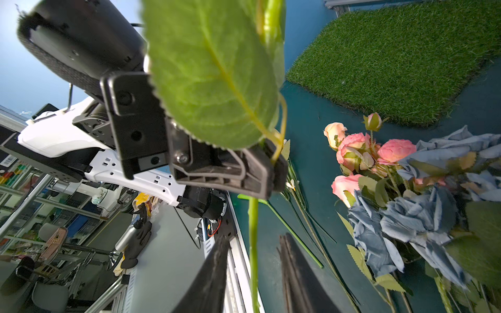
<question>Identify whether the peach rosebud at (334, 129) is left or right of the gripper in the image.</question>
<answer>right</answer>
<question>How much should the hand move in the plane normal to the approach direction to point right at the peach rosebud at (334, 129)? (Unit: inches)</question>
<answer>It's 7.4 inches right and 2.2 inches down.</answer>
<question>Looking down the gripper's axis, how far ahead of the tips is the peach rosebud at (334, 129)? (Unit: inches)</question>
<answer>12.2 inches ahead.</answer>
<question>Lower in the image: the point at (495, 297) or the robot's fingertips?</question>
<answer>The point at (495, 297) is lower in the image.</answer>
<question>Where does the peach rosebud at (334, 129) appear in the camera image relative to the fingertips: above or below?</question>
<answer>In the camera image, the peach rosebud at (334, 129) is above the fingertips.</answer>
